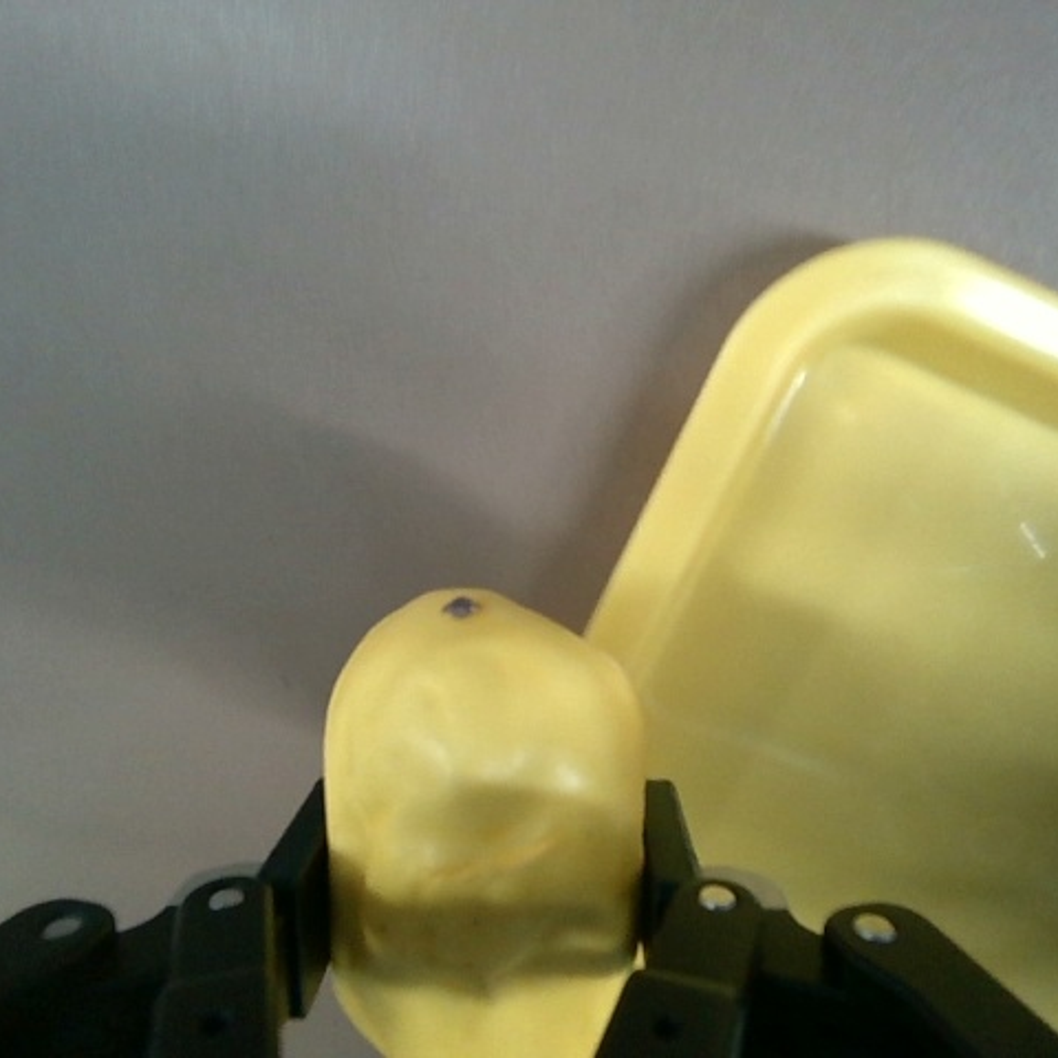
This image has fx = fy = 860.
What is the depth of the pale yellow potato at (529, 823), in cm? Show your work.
Real span ≈ 5.0 cm
Endpoints: (327, 823), (642, 823)
Span in pixels = 642 − 327 = 315 px
Distance from the camera = focal length × real span / span in pixels = 860 × 5.0 / 315 = 13.7 cm
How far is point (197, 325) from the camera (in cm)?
22.7
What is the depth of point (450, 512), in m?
0.234
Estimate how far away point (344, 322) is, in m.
0.221
